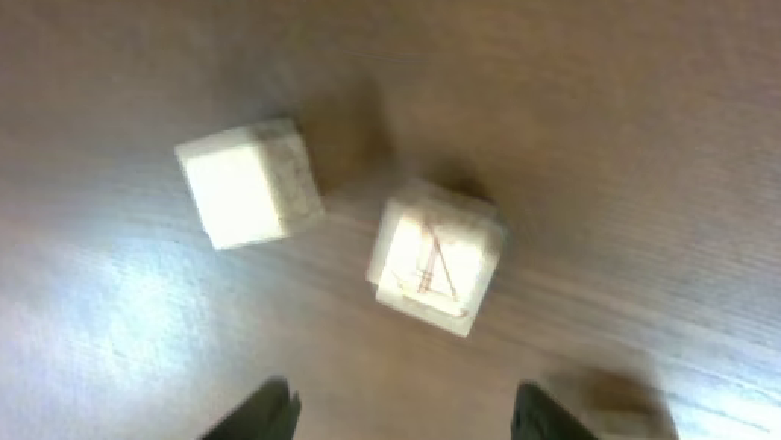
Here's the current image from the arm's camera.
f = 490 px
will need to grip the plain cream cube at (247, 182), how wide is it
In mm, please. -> approximately 39 mm
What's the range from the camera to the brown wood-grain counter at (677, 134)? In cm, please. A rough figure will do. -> approximately 14 cm
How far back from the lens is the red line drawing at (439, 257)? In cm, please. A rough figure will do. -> approximately 14 cm
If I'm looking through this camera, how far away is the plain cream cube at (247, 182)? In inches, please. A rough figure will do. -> approximately 6 in
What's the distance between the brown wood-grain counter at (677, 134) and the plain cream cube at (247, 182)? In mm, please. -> approximately 130 mm
